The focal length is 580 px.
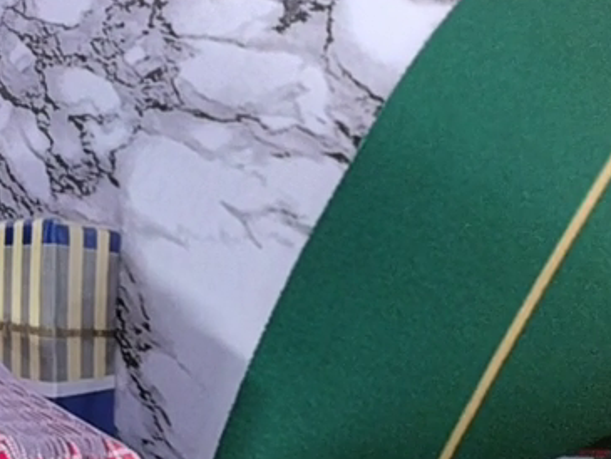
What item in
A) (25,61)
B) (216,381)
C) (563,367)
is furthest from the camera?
(25,61)

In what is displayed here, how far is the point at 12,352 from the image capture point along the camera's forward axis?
0.095 metres

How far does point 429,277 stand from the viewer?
8.9 centimetres

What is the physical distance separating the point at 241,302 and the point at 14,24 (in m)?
0.100

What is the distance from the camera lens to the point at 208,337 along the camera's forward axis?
4.06 inches

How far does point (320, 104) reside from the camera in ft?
0.333

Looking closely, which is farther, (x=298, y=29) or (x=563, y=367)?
(x=298, y=29)

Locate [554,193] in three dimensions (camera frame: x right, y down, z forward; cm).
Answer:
(3.9, -0.6, 8.4)

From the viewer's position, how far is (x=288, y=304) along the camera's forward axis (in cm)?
9.7

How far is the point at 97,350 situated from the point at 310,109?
0.199ft

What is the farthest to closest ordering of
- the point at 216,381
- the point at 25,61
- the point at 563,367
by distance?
1. the point at 25,61
2. the point at 216,381
3. the point at 563,367

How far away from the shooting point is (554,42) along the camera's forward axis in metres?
0.087

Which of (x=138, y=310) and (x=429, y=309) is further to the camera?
(x=138, y=310)

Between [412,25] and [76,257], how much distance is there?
0.241ft

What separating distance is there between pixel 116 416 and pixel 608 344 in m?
0.092

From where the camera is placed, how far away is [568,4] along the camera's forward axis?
8.6 centimetres

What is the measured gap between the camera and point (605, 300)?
0.261 ft

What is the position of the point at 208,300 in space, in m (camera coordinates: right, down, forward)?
(-0.018, 0.013, 0.104)

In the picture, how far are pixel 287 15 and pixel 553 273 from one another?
0.066m

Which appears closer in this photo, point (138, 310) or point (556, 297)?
point (556, 297)

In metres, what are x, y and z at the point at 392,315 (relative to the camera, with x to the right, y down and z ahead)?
(0.014, 0.014, 0.090)

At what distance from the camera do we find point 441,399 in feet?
0.282
